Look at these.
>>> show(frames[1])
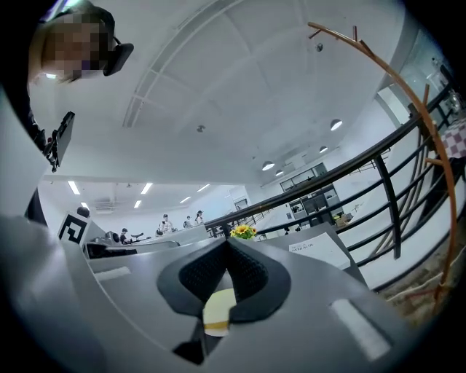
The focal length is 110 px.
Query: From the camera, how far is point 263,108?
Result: around 2.99 meters
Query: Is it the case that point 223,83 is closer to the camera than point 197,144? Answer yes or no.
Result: yes
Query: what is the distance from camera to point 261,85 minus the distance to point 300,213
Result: around -3.94 meters
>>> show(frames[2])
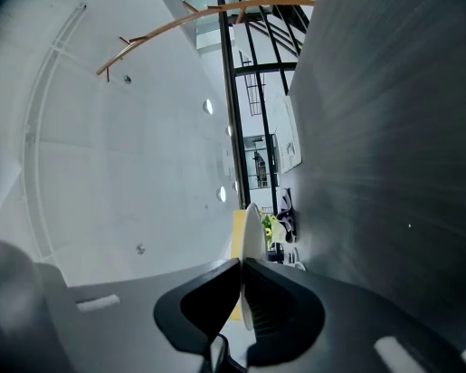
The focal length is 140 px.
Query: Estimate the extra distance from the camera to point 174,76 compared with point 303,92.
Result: around 3.12 meters
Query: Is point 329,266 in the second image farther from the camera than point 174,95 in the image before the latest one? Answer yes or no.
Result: no
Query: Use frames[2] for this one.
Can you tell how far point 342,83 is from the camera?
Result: around 0.11 meters
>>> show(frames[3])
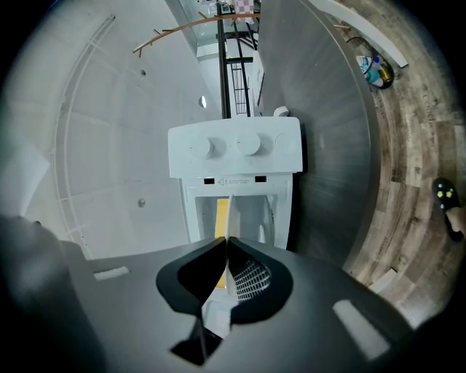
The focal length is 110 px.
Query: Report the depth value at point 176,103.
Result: around 3.76 meters
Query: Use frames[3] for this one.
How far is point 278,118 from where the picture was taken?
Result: around 0.16 meters
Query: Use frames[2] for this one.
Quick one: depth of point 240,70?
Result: around 0.84 meters
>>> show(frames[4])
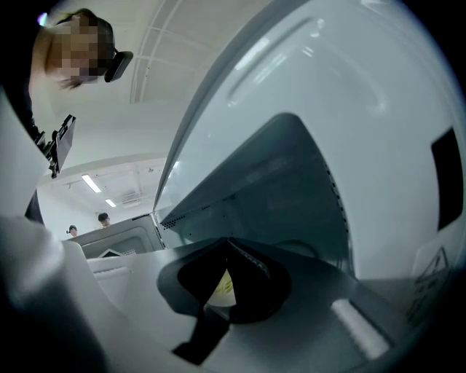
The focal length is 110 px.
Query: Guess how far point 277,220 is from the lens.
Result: around 0.28 meters
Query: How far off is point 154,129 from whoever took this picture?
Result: around 1.65 meters
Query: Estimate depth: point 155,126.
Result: around 1.67 meters
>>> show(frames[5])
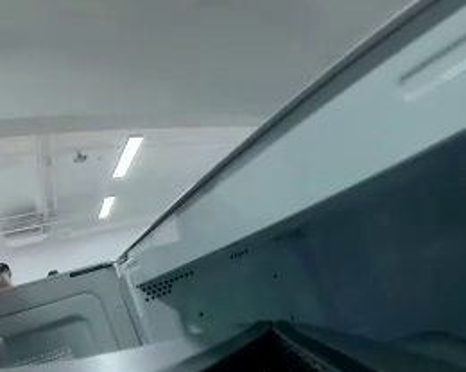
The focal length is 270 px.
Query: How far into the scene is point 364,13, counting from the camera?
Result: around 3.23 meters
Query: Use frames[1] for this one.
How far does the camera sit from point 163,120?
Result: around 2.28 meters
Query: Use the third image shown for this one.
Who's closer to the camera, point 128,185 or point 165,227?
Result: point 128,185
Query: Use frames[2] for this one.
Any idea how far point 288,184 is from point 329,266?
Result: around 0.36 meters
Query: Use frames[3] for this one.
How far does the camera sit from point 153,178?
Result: around 3.05 meters
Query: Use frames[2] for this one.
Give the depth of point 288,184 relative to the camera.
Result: around 0.51 meters
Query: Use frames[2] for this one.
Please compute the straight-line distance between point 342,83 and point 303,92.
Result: around 0.14 meters
